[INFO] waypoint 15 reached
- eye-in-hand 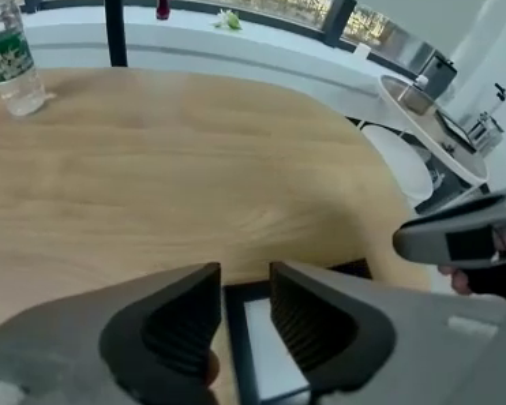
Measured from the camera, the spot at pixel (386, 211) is 26 cm away.
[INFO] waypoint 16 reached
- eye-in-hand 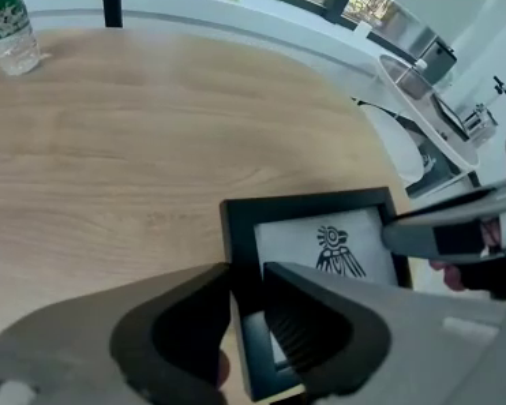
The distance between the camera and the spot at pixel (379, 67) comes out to 55 cm.
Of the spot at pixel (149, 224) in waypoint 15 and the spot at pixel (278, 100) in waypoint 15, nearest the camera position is the spot at pixel (149, 224) in waypoint 15.
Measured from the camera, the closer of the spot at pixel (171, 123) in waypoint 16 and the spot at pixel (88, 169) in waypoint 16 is the spot at pixel (88, 169) in waypoint 16.
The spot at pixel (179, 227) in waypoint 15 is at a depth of 18 cm.
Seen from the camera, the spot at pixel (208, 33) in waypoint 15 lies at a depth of 59 cm.
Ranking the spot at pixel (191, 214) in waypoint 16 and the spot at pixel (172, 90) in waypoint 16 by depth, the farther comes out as the spot at pixel (172, 90) in waypoint 16.
